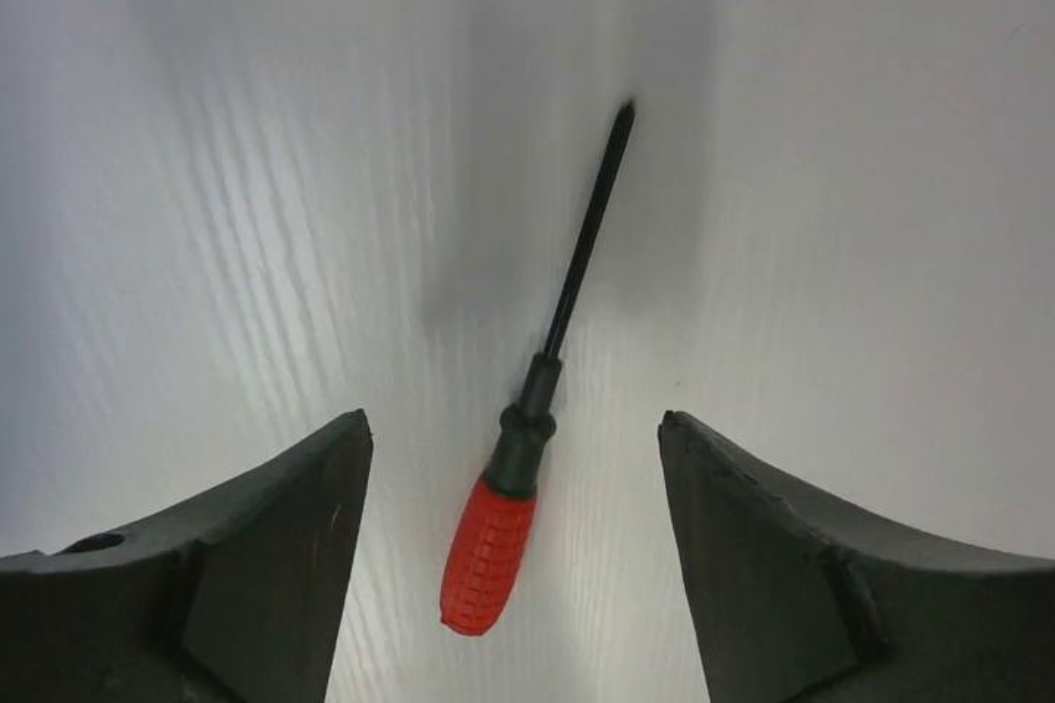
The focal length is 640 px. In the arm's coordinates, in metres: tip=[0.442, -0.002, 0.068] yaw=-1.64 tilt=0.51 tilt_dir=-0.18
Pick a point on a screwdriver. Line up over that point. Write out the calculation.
Screwdriver: pixel (495, 520)
Going straight down, the gripper lands at: (507, 359)
Error right in the image ≈ -0.005 m
Error up in the image ≈ -0.050 m
Image right, in the arm's axes = (cos(yaw), sin(yaw)) = (cos(-1.64), sin(-1.64)) = (-0.069, -0.998)
Image up, in the arm's axes = (-sin(yaw), cos(yaw)) = (0.998, -0.069)
Move = error right · image right + error up · image up = -0.005 · (-0.069, -0.998) + (-0.050) · (0.998, -0.069) = (-0.050, 0.008) m
New position = tip + move = (0.442, -0.002) + (-0.050, 0.008) = (0.392, 0.006) m
Distance to move = √((-0.050)² + 0.008²) = 0.051 m
Lined up already (within 0.02 m)? 0.051 ≥ 0.02, so no
